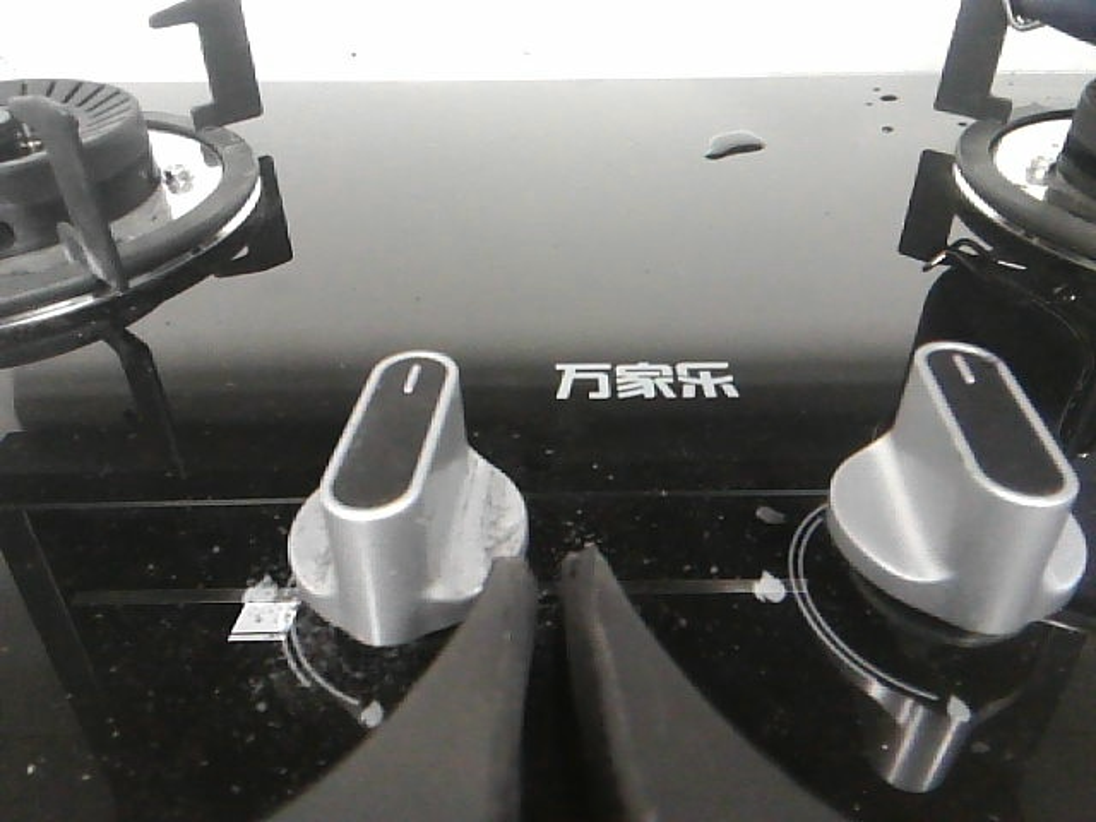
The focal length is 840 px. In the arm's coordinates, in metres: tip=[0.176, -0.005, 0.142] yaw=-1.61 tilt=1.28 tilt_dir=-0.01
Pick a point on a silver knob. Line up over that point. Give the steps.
Silver knob: pixel (405, 497)
Spot straight below the gripper: (552, 755)
Error right in the picture ≈ -0.021 m
Error up in the picture ≈ 0.017 m
Picture right, in the arm's axes = (cos(yaw), sin(yaw)) = (cos(-1.61), sin(-1.61)) = (-0.039, -0.999)
Picture up, in the arm's axes = (-sin(yaw), cos(yaw)) = (0.999, -0.039)
Move = error right * picture right + error up * picture up = -0.021 * (-0.039, -0.999) + 0.017 * (0.999, -0.039) = (0.018, 0.020) m
Target = tip + move = (0.176, -0.005) + (0.018, 0.020) = (0.194, 0.015) m
Length of the move = sqrt(0.018^2 + 0.020^2) = 0.027 m
Lined up before the move (within 0.02 m)? 0.027 >= 0.02, so no
